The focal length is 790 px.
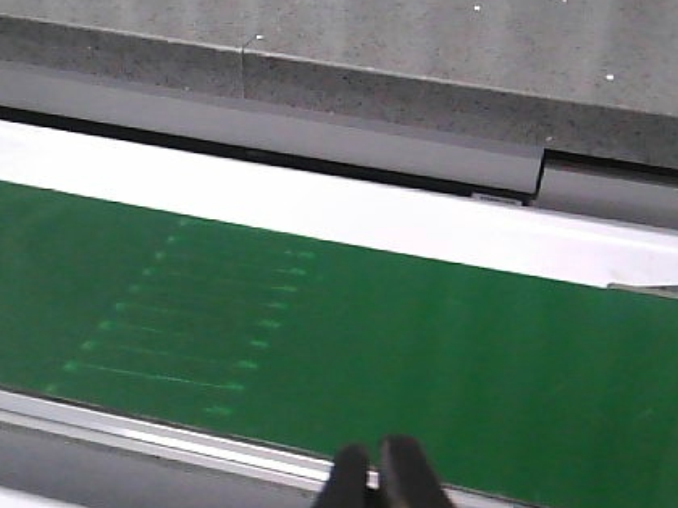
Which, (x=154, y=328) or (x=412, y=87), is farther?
(x=412, y=87)

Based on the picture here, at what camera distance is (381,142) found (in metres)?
0.62

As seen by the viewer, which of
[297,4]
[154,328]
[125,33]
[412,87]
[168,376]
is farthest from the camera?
[297,4]

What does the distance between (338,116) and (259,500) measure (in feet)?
1.13

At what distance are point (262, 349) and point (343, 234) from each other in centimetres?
21.9

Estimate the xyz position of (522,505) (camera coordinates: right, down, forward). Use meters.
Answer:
(0.071, 0.098, 0.304)

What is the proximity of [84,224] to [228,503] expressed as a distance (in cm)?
18.3

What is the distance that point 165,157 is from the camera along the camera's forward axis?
65.9cm

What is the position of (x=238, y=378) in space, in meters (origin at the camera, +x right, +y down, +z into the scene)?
(-0.045, 0.056, 0.356)

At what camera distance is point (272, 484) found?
0.33 metres

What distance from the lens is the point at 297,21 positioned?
0.65 m

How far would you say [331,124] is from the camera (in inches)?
24.59

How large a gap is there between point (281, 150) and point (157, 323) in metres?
0.29

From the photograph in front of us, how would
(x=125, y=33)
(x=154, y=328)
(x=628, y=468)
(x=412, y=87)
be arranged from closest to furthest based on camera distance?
(x=628, y=468) < (x=154, y=328) < (x=412, y=87) < (x=125, y=33)

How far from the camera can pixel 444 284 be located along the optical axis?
0.41 meters

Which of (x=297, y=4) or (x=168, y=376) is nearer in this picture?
(x=168, y=376)

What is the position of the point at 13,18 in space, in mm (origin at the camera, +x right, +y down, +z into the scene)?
(-248, -179, 630)

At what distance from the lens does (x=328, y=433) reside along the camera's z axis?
0.33 meters

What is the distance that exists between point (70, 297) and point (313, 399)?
138mm

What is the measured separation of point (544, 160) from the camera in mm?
602

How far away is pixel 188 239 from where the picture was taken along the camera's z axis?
43.9cm

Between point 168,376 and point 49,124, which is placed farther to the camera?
point 49,124

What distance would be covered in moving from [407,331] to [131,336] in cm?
13.1
